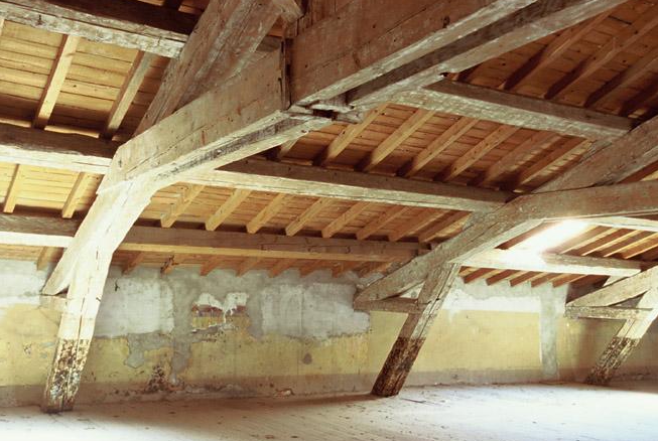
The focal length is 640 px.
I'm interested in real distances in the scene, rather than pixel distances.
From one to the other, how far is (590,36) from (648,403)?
5.53m

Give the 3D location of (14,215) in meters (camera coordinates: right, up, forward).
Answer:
(-2.83, 0.04, 5.82)

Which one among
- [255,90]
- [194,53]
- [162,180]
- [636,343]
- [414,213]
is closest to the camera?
[255,90]

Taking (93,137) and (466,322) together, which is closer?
(93,137)

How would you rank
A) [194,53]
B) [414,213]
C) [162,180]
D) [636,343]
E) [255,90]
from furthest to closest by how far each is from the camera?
[636,343] → [414,213] → [162,180] → [194,53] → [255,90]

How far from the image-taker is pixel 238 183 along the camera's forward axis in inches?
214

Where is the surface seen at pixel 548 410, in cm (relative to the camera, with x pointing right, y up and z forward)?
(253, -218, 736)

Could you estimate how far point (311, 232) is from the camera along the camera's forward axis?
7681 millimetres

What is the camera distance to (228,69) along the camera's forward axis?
3.49 m

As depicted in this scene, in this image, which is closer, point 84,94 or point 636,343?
point 84,94

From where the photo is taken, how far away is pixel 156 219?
22.0 ft

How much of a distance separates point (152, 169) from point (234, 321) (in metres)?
4.45

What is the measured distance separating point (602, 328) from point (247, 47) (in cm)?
978

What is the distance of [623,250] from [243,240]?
5.87m

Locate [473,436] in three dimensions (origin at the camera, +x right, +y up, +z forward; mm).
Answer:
(1280, -1920, 5685)

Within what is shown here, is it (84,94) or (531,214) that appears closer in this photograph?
(84,94)

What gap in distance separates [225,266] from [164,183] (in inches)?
153

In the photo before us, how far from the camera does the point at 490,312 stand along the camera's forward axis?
33.2 feet

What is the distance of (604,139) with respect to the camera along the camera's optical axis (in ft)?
18.3

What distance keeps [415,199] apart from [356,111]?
353 cm

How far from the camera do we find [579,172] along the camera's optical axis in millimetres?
5800

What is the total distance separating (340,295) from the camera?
8.95 m

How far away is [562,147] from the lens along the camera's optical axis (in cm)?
614
